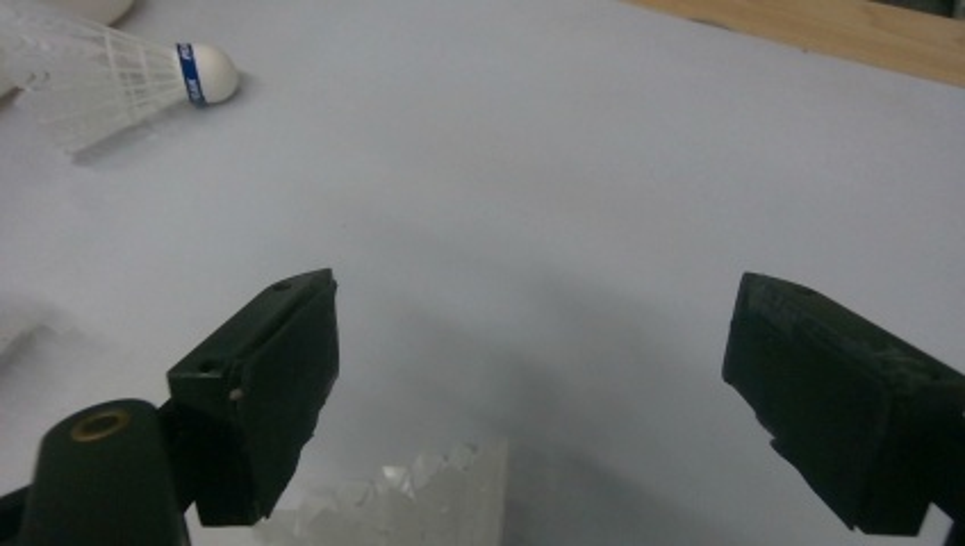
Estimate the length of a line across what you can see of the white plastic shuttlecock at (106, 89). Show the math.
Actual size ~ 4.7 cm
Edge pixels: (94, 141), (121, 33)
Size in pixels = sqrt((121 - 94)**2 + (141 - 33)**2) = 111 px
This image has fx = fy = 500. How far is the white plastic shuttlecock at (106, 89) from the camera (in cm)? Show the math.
Depth = focal length * actual size / size in pixels = 500 * 4.7 / 111 = 21.2 cm
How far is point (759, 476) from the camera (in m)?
0.158
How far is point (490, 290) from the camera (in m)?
0.191
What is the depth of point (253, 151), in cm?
22.6
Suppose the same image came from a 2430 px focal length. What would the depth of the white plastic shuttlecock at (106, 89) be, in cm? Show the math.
Depth = focal length * actual size / size in pixels = 2430 * 4.7 / 111 = 102.9 cm
